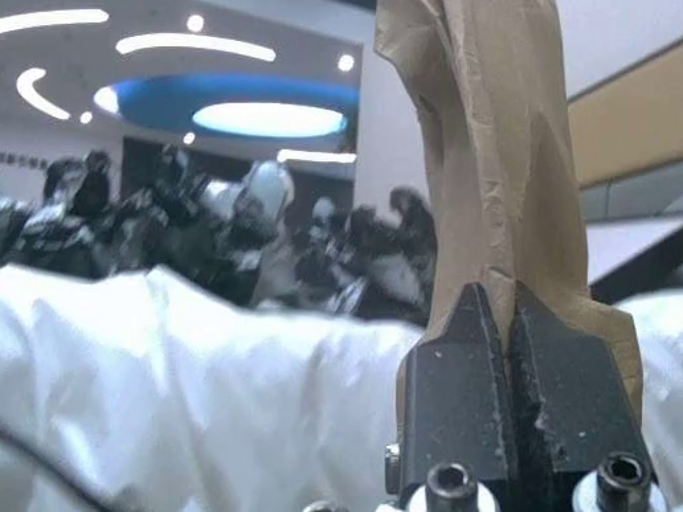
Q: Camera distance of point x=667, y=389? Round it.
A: 0.61 m
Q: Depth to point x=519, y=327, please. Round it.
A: 0.12 m
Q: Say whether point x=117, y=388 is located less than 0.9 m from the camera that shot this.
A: yes
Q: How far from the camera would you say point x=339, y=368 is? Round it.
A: 0.54 m
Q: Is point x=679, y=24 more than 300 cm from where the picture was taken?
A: no
